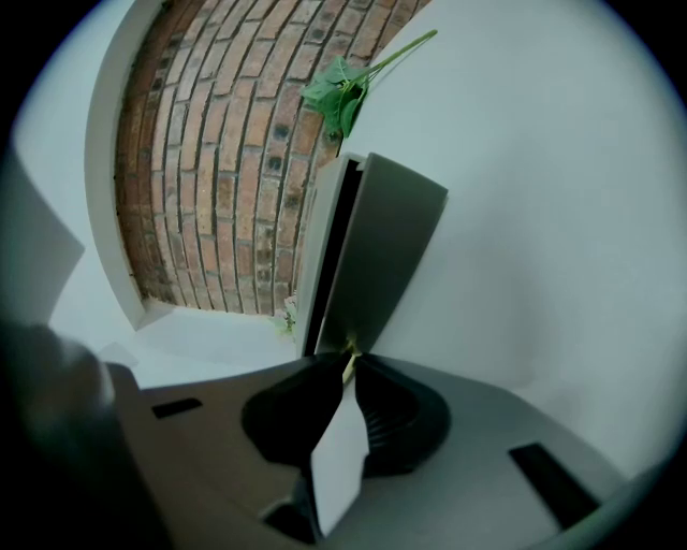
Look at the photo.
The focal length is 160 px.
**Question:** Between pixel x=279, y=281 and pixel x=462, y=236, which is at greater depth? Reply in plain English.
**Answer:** Comparing how far pixel x=279, y=281 and pixel x=462, y=236 are from the camera, the farther is pixel x=279, y=281.

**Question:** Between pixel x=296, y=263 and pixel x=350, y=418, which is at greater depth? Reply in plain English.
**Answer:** Comparing how far pixel x=296, y=263 and pixel x=350, y=418 are from the camera, the farther is pixel x=296, y=263.

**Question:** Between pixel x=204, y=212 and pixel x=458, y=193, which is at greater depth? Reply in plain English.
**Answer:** Comparing how far pixel x=204, y=212 and pixel x=458, y=193 are from the camera, the farther is pixel x=204, y=212.

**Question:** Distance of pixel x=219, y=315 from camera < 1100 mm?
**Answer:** yes

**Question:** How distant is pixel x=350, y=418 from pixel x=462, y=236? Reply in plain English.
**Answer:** A string stretched from pixel x=462, y=236 to pixel x=350, y=418 would measure 205 mm.

